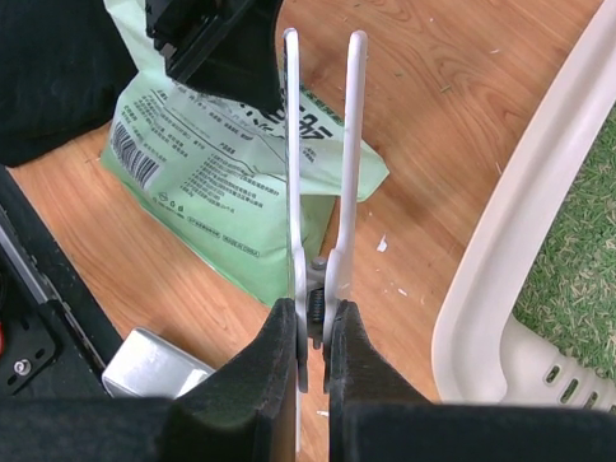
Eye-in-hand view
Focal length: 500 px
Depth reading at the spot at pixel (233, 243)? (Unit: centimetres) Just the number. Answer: 36.7
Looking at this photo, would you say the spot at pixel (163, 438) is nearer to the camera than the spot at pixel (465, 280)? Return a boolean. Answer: True
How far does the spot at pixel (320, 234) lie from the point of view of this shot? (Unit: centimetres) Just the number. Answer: 39.9
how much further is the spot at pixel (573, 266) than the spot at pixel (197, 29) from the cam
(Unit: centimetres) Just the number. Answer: 6.8
